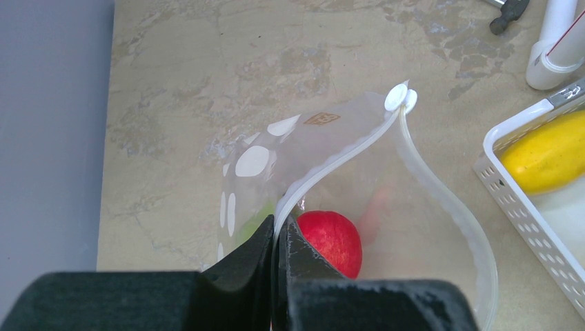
**Where along the depth axis is pixel (x=154, y=109), counting from the camera? Reply in plain English.**
The distance between the lens and pixel (x=154, y=109) is 19.0in.

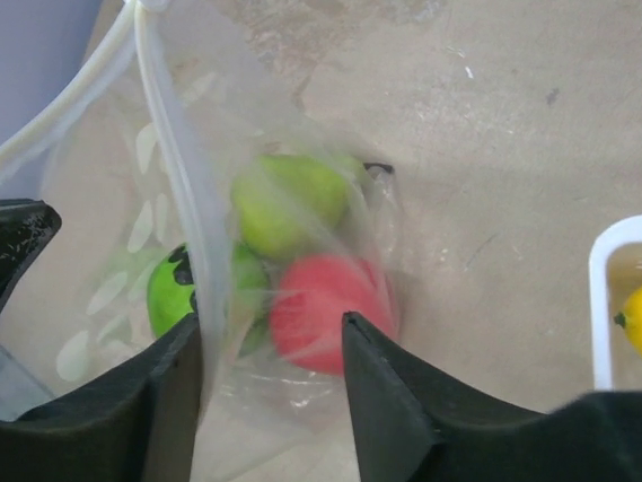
**Where along the depth axis is pixel (x=213, y=330), counting from the camera? Reply in plain English.**
The distance between the lens and pixel (x=213, y=330) is 5.2in.

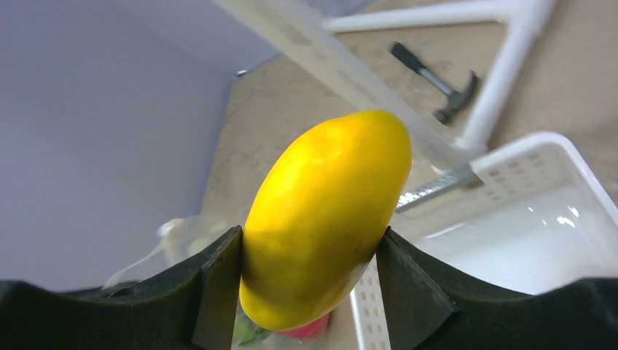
**Where along the depth axis is pixel (x=504, y=217), counting from the camera? Reply in plain English.**
The distance between the lens and pixel (x=504, y=217) is 11.9in.

